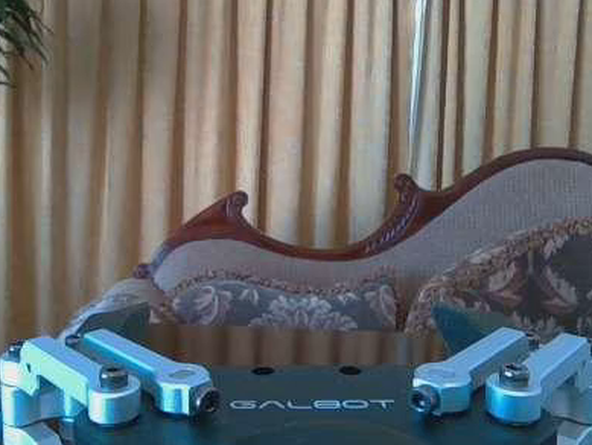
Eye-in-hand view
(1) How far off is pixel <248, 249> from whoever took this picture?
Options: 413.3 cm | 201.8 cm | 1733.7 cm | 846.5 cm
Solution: 201.8 cm
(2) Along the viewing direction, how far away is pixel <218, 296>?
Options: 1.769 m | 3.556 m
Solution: 1.769 m
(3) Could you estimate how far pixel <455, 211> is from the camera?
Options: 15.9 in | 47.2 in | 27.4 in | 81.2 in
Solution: 81.2 in
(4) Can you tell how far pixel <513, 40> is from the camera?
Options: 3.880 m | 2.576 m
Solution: 2.576 m
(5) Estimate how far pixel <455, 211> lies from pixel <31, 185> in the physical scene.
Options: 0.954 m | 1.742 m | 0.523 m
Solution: 1.742 m
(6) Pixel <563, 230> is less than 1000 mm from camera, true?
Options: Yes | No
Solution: No
